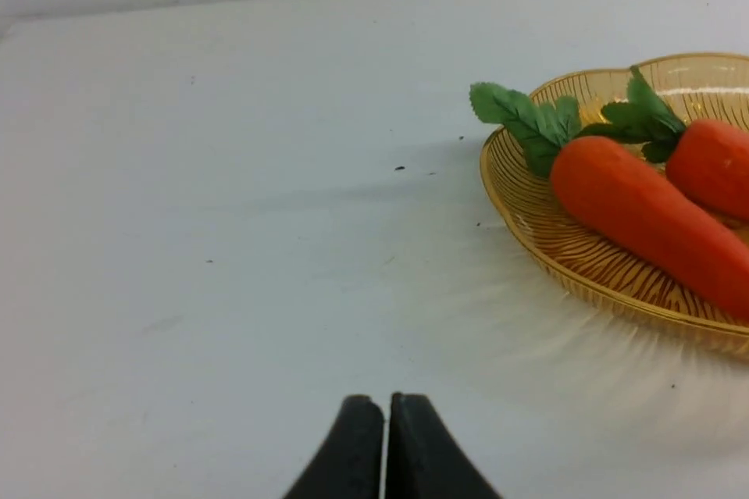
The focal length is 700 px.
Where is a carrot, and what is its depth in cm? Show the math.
Location: (614, 193)
Edge pixels: (615, 243), (667, 181)
Span in pixels = sqrt((667 - 615)^2 + (243 - 181)^2) = 81 px
Actual span: about 3.7 cm
Depth = focal length * actual span / span in pixels = 700 * 3.7 / 81 = 32.0 cm
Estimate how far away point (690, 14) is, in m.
0.60
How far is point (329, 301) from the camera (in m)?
0.34
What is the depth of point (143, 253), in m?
0.38
